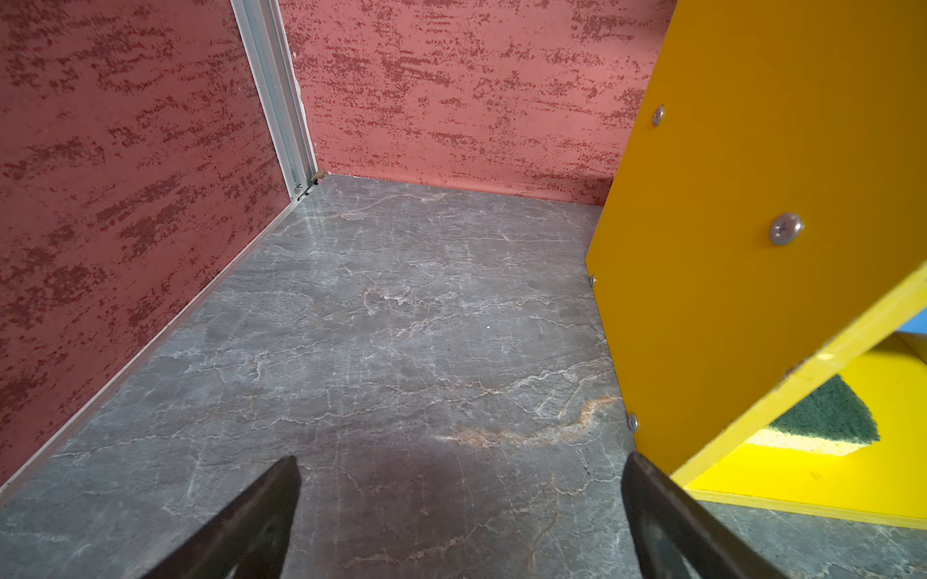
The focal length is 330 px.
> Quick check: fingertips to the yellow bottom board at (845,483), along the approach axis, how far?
Still 52 mm.
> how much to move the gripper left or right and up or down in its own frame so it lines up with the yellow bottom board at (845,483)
Move 215 mm right and 84 mm down.
